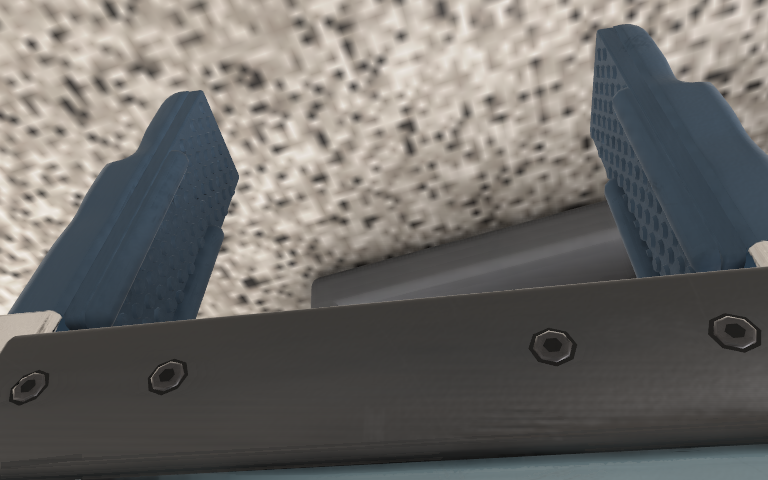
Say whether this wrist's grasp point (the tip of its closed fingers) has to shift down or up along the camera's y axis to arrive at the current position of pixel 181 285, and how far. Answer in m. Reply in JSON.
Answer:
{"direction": "down", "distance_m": 0.043}

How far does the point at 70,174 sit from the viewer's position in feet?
0.959

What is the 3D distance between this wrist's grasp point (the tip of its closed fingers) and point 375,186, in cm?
16.0

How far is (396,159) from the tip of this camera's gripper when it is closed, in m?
0.149

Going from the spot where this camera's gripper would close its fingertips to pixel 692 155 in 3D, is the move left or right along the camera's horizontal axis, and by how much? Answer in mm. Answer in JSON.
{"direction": "right", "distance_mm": 46}

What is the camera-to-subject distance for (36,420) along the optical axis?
0.218 ft

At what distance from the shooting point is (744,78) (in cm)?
28.1

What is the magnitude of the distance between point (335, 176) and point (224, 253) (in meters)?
0.083

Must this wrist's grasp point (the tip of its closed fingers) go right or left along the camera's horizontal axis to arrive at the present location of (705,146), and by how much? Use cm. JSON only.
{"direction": "right", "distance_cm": 4.8}

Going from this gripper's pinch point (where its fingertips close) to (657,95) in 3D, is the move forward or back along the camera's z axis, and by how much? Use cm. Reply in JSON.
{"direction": "back", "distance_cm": 4.2}

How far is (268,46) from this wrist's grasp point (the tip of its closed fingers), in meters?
0.129

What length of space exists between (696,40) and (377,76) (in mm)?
146

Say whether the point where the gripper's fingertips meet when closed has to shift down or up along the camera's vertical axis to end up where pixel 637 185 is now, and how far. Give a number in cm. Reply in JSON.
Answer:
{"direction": "down", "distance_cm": 2.2}

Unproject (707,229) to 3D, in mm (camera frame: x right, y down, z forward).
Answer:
(46, -1, 83)

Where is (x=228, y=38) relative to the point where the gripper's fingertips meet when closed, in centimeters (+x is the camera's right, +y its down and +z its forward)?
(-7.1, -5.3, 10.2)

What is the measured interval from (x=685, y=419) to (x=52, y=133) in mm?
297

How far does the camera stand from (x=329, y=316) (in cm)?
7.0

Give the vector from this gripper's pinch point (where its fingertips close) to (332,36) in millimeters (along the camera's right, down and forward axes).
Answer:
(-26, -55, 104)

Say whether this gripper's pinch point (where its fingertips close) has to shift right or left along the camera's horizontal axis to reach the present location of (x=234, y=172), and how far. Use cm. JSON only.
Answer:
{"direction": "left", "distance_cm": 4.5}

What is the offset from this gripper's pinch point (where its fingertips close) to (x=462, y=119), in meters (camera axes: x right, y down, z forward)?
(0.034, -0.026, 0.136)
